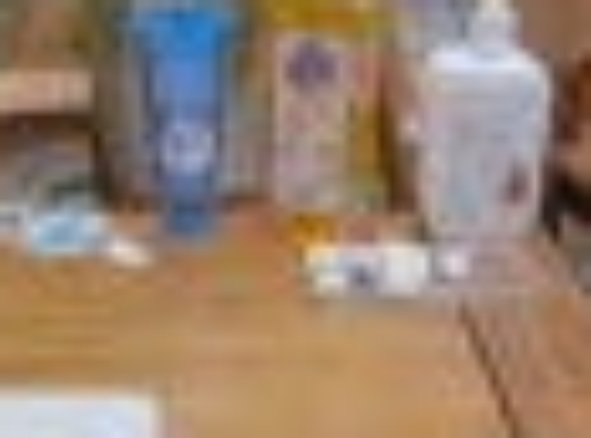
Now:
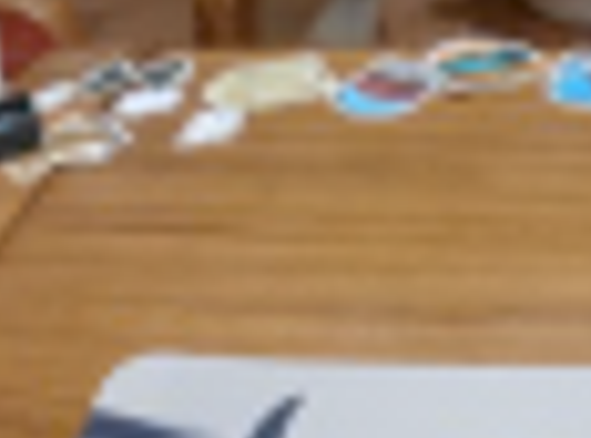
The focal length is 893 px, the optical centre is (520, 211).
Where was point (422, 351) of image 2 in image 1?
out of view
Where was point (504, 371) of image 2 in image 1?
out of view
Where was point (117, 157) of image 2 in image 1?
out of view
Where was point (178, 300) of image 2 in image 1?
out of view
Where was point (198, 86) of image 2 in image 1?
out of view
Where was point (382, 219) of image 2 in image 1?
out of view
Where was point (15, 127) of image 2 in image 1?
out of view
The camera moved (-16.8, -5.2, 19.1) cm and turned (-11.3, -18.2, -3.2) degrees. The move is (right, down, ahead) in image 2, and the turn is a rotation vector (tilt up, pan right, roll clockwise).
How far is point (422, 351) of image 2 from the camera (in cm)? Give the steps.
Match in image 1: out of view, so can't triangulate
Estimated depth ≈ 28.6 cm
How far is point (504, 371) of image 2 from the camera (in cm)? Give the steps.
Match in image 1: out of view, so can't triangulate
Estimated depth ≈ 27.8 cm
